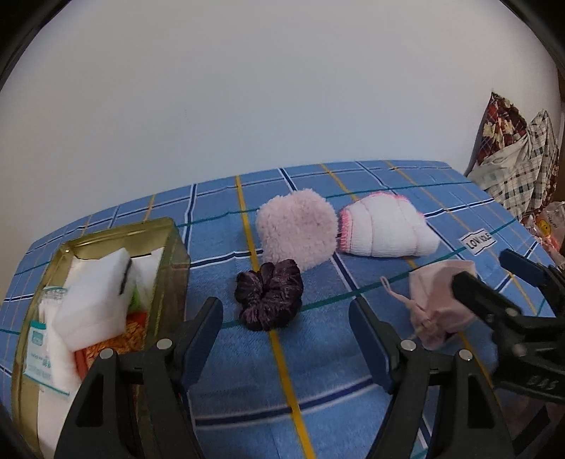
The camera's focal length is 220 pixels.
Which is more close to camera, point column 306, row 89 or point column 328, row 337? point column 328, row 337
Please report the distance between the lens and the purple scrunchie at column 269, row 298. Report lengths in millimetres. Number only. 153
Roughly how far is point column 384, row 238 from the purple scrunchie at column 269, row 298 in the actual scene in millimetres? Number only. 126
From the camera's point of view, which is nearer: point column 123, row 308 or point column 384, row 238? point column 123, row 308
Tell me which of point column 358, row 387 and point column 148, row 93 sits nearer to the lens. point column 358, row 387
What depth would a depth sensor at the camera report for point column 422, row 304 in millimetres? Number only. 131
